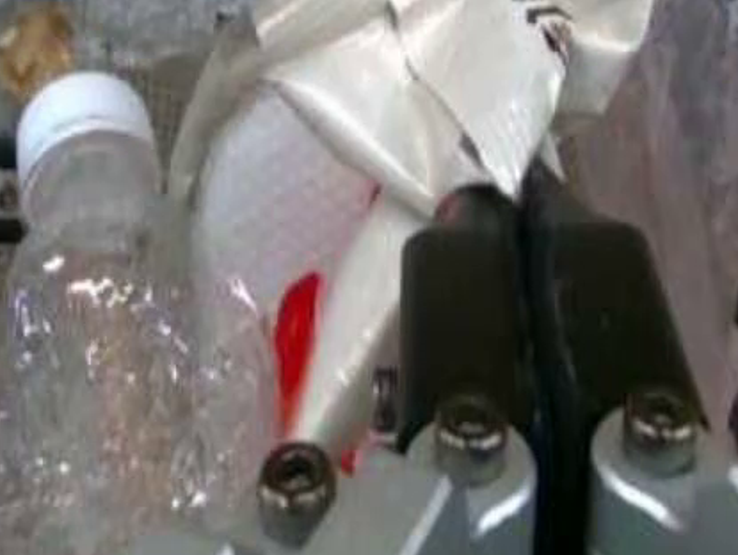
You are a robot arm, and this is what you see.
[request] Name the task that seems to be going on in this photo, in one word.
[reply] Sorting
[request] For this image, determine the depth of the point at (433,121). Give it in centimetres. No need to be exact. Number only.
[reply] 13
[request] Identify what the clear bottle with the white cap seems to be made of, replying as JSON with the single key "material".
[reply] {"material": "plastic"}
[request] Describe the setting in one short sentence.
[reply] It is a cluttered area with discarded packaging, including a clear bottle and crumpled wrapping.
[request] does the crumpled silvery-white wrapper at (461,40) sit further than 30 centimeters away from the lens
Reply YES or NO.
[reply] NO.
